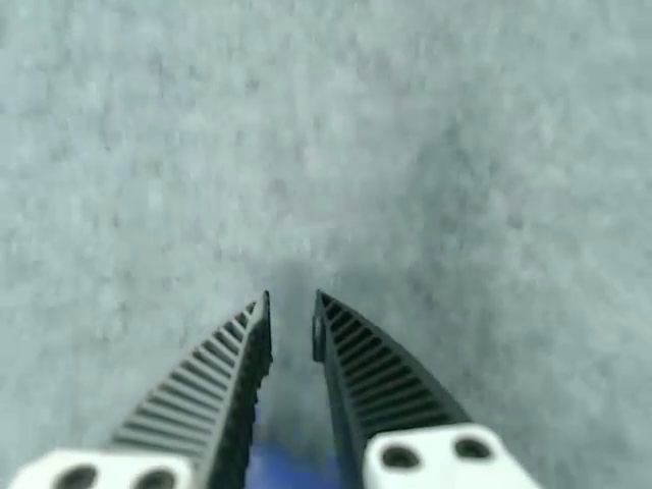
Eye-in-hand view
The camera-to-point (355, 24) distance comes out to 167 mm.
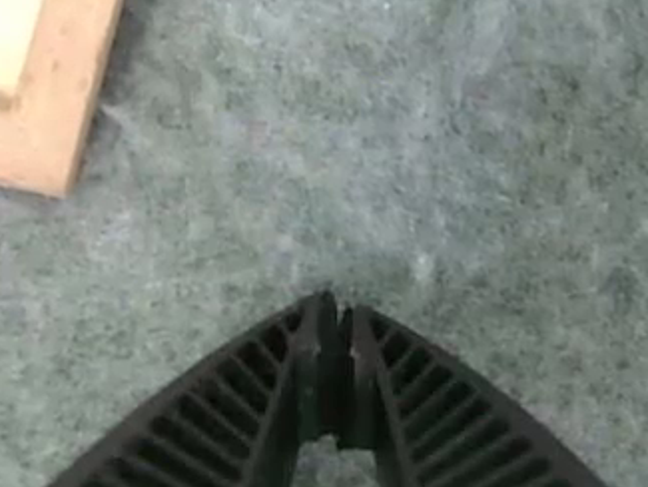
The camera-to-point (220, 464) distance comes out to 103 mm.
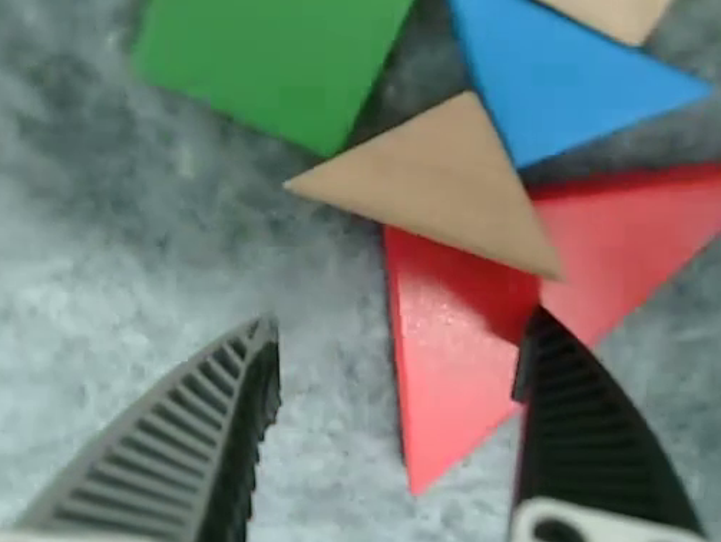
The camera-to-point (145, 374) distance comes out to 132 mm.
